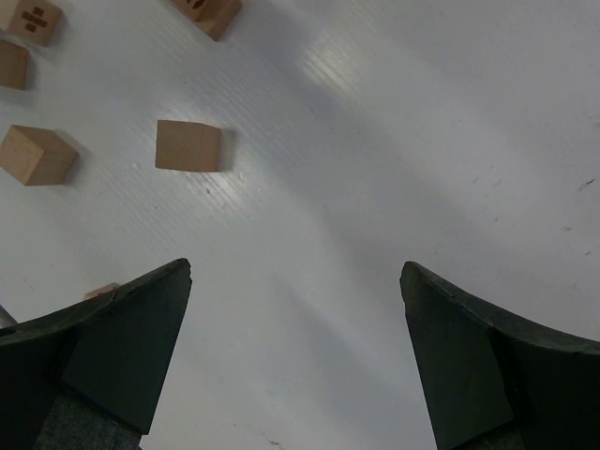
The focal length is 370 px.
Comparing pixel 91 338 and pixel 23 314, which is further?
pixel 23 314

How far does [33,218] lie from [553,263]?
37.2 centimetres

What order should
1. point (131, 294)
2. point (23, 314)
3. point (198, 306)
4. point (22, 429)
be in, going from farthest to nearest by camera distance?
point (23, 314), point (198, 306), point (131, 294), point (22, 429)

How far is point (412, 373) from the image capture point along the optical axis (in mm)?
254

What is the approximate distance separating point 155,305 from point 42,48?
0.828 ft

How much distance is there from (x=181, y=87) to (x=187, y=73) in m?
0.01

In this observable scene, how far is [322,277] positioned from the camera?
254 mm

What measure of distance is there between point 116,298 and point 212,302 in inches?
6.84

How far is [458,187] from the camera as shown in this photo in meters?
0.23

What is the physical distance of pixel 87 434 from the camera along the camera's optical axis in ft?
0.27

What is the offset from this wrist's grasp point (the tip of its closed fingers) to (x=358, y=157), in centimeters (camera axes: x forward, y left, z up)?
(9.0, -3.8, 6.1)

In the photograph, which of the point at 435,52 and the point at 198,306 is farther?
the point at 198,306

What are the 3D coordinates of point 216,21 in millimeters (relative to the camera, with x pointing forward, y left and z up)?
(227, 57, 126)

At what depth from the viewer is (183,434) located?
0.29 meters

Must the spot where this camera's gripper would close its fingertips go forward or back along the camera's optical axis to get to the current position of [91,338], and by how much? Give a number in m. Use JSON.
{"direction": "back", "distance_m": 0.066}

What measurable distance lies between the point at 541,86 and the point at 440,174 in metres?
0.08

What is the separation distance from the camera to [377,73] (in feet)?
0.76

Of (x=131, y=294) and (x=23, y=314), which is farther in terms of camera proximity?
(x=23, y=314)

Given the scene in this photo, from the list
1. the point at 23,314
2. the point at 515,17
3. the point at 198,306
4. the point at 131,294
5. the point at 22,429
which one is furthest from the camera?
the point at 23,314

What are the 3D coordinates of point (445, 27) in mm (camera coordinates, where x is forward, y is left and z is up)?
(221, -84, 119)

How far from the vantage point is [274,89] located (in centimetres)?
24.1

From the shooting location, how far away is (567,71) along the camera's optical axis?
0.705 ft

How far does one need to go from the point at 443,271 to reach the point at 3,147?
304 millimetres

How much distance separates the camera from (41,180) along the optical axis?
0.834ft

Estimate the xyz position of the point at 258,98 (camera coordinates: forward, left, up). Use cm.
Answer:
(24.4, 3.3, 8.2)

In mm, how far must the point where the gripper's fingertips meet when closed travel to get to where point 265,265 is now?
112

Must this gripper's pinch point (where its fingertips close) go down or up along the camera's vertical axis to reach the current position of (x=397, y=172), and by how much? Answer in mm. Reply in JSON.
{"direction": "up", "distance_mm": 51}
